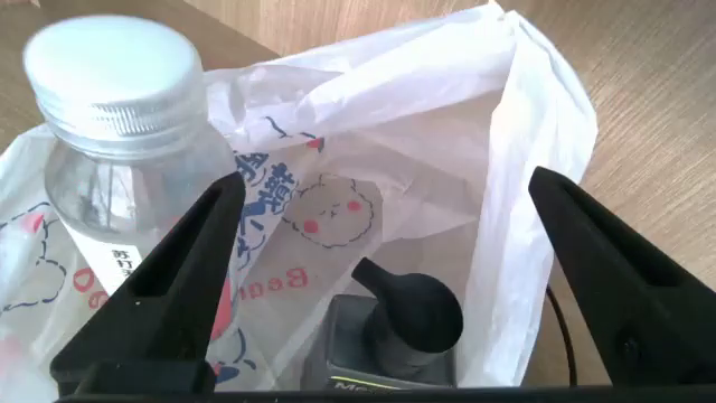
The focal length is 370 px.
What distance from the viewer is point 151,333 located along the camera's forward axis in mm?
66

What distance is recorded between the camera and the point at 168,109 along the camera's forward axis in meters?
0.096

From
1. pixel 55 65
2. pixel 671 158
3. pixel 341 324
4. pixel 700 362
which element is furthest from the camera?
pixel 671 158

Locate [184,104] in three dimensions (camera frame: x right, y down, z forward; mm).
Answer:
(-47, -27, 100)

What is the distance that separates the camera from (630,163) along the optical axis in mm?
272

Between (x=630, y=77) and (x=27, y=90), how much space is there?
457 millimetres

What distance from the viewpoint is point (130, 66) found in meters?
0.093

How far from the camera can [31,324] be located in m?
0.188

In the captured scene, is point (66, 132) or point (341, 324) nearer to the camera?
point (66, 132)

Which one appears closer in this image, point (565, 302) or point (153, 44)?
point (153, 44)

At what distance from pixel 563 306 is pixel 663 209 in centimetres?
11.0

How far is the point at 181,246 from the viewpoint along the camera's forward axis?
88mm

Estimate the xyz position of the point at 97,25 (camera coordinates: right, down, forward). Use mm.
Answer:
(-70, -48, 98)

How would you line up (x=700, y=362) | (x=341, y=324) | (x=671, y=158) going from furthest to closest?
(x=671, y=158), (x=341, y=324), (x=700, y=362)

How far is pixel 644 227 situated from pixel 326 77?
28.9 centimetres

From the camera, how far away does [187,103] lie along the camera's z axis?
0.101 meters

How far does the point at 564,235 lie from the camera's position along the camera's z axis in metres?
0.101

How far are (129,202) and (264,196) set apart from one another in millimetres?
167

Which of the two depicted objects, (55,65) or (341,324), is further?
(341,324)

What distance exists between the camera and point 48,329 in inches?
7.46

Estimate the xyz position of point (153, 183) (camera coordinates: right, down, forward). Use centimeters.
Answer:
(-6.1, -0.5, 10.9)

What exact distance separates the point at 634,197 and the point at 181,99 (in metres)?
0.331
